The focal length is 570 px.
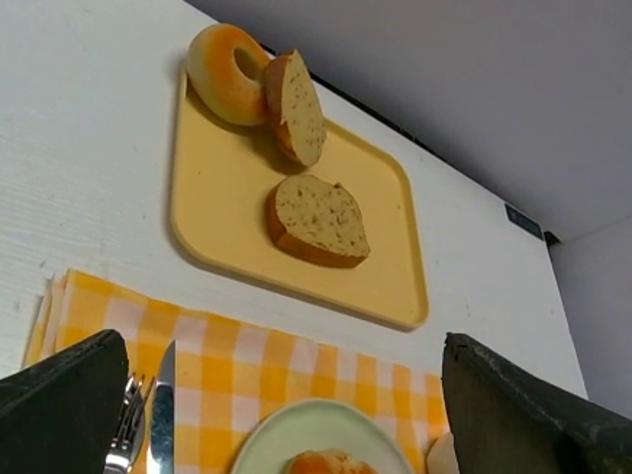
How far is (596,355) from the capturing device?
0.893m

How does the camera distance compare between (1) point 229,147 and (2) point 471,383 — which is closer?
(2) point 471,383

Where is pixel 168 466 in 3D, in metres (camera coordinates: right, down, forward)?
(-0.094, 0.146, 0.351)

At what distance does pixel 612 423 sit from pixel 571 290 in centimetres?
95.7

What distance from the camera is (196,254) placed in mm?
436

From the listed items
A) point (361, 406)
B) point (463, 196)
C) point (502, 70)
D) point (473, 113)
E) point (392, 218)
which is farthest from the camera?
point (463, 196)

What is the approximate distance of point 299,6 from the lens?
24.53 inches

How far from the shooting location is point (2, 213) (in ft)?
1.167

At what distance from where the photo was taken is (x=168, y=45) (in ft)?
1.733

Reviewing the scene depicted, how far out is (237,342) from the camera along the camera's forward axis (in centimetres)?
42.4

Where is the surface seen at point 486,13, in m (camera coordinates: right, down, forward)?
(0.184, -0.240, 0.636)

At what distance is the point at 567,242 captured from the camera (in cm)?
99.4

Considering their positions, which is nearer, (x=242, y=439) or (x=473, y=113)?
(x=242, y=439)

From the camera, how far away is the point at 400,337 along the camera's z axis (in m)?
0.576

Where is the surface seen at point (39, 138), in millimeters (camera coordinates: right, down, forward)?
(-193, -69, 397)

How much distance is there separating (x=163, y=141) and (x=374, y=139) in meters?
0.311

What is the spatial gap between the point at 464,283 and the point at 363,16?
333mm

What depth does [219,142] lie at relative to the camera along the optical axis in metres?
0.516

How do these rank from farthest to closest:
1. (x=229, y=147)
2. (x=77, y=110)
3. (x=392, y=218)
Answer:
(x=392, y=218)
(x=229, y=147)
(x=77, y=110)

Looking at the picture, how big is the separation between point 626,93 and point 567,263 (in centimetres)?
34.4

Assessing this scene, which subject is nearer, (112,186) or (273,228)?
(112,186)

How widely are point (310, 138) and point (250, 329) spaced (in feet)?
0.711

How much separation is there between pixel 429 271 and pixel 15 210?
0.451 meters
